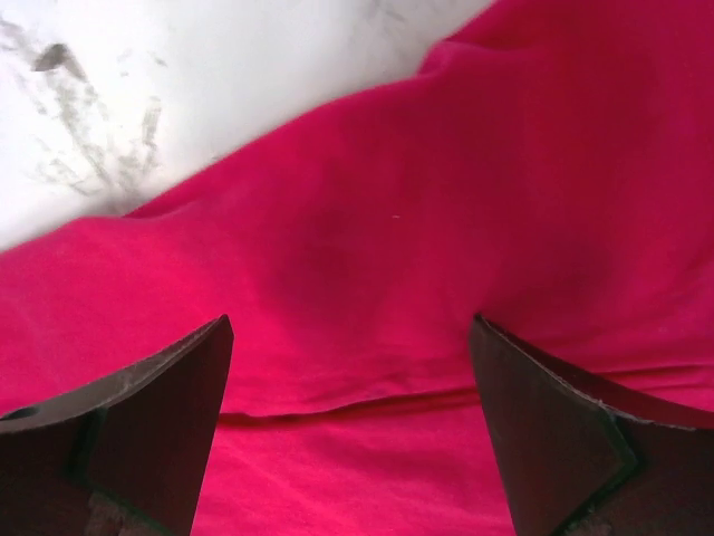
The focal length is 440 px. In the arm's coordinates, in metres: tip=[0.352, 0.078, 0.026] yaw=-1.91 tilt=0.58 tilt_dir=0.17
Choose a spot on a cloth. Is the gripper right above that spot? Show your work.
Cloth: at (524, 184)
Going straight down, the gripper lands at: (355, 320)
Gap right in the picture ≈ 0.050 m
Gap up in the picture ≈ 0.050 m
Picture right, in the arm's axes = (cos(yaw), sin(yaw)) = (cos(-1.91), sin(-1.91)) = (-0.333, -0.943)
Picture up, in the arm's axes = (-sin(yaw), cos(yaw)) = (0.943, -0.333)
Move = gap right × picture right + gap up × picture up = 0.050 × (-0.333, -0.943) + 0.050 × (0.943, -0.333) = (0.030, -0.064) m
New position = tip + move = (0.352, 0.078) + (0.030, -0.064) = (0.382, 0.014) m
Distance to move = √(0.030² + (-0.064)²) = 0.071 m
Lined up (within 0.02 m)? 0.071 ≥ 0.02, so no
